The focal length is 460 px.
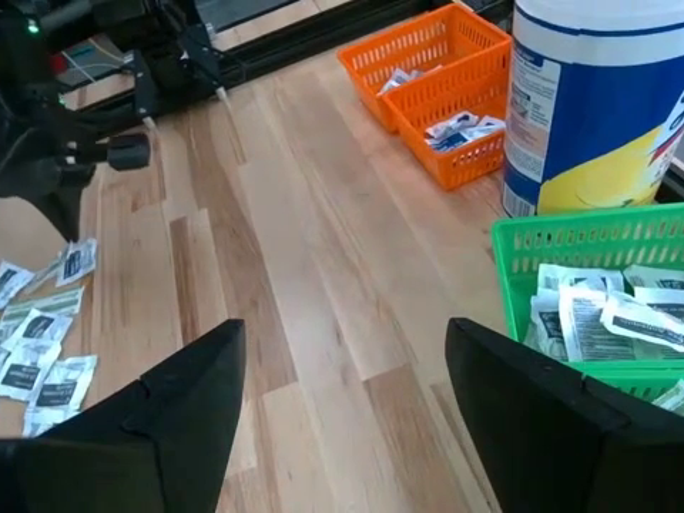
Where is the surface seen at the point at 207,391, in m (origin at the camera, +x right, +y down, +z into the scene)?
(-0.022, 0.022, 0.075)

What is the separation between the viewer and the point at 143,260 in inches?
18.16

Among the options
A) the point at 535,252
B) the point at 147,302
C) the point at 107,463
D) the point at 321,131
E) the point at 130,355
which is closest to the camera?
the point at 107,463

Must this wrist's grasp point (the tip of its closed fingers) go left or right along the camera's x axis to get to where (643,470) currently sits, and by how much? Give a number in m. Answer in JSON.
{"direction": "right", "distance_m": 0.032}

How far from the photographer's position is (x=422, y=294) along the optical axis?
0.376 metres

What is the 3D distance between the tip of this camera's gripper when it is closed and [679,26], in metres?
0.233

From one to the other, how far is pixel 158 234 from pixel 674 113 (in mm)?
440

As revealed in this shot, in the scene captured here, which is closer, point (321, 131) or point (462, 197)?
point (462, 197)

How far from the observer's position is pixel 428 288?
0.379 metres

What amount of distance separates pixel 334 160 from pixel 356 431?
286mm

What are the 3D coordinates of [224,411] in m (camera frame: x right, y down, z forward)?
(-0.022, 0.029, 0.085)

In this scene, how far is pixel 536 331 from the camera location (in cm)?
30.8

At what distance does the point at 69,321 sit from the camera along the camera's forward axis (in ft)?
1.393

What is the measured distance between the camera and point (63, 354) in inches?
15.94

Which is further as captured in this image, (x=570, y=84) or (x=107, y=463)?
(x=570, y=84)

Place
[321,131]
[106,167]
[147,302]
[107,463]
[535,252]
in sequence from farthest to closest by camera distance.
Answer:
[106,167] → [321,131] → [147,302] → [535,252] → [107,463]

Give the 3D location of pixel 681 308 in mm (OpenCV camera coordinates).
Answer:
(215, 33, 308)

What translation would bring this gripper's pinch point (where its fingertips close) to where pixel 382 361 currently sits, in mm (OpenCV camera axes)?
(27, 60, 237)

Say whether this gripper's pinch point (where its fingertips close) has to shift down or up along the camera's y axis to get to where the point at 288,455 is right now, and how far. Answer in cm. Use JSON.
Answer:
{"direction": "down", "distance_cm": 11.9}

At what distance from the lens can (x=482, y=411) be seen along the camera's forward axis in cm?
9.1

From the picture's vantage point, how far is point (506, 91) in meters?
0.493

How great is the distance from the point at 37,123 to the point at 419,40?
411 millimetres

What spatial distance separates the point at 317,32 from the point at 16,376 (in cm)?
56.2

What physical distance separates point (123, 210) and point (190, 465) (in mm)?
512

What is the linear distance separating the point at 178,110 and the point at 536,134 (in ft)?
1.621

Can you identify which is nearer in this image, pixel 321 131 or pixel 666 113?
pixel 666 113

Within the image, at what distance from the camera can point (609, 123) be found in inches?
10.78
